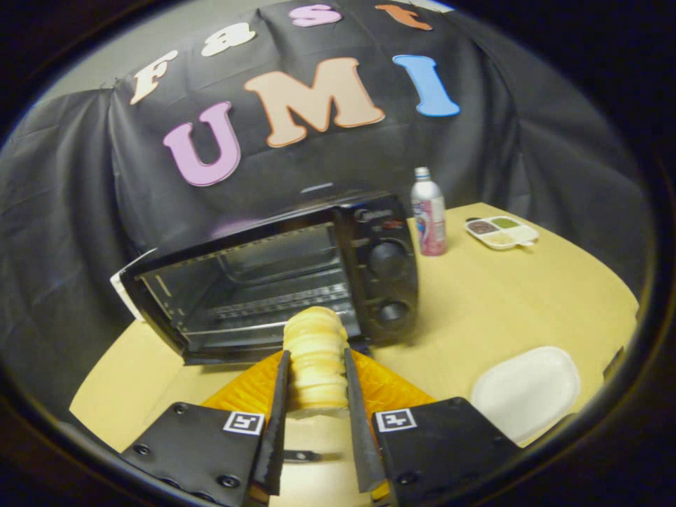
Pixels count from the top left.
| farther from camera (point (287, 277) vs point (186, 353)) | point (287, 277) |
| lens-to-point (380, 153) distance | 58.5 centimeters |
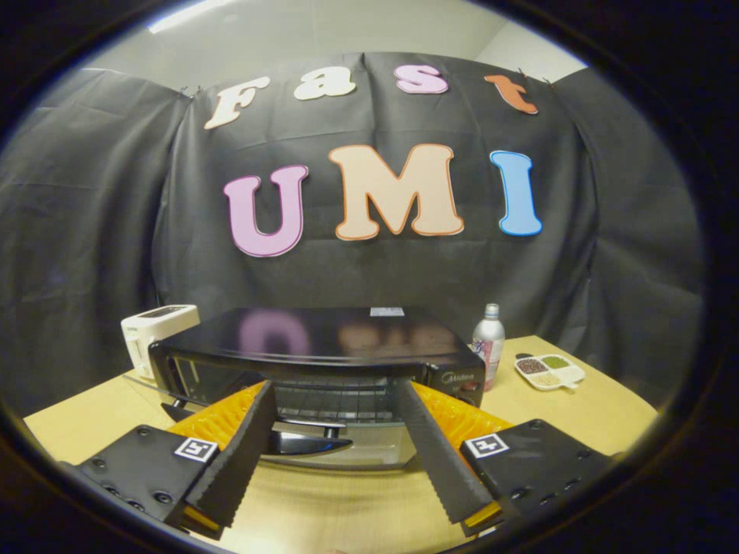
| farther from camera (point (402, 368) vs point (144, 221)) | point (144, 221) |
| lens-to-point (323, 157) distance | 62.7 centimeters |
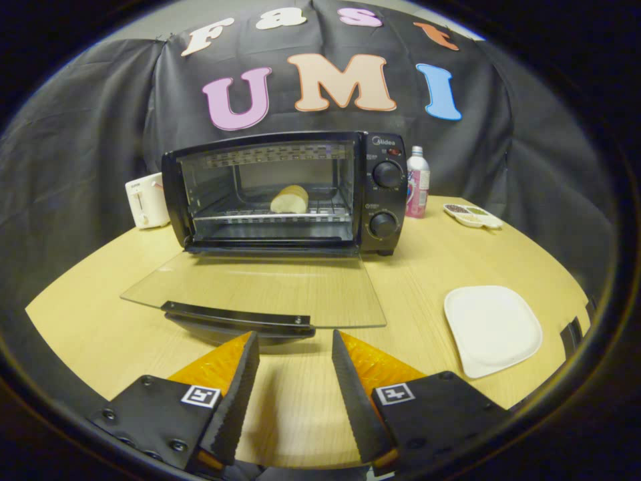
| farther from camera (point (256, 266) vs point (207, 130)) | point (207, 130) |
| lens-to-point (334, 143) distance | 25.0 centimeters |
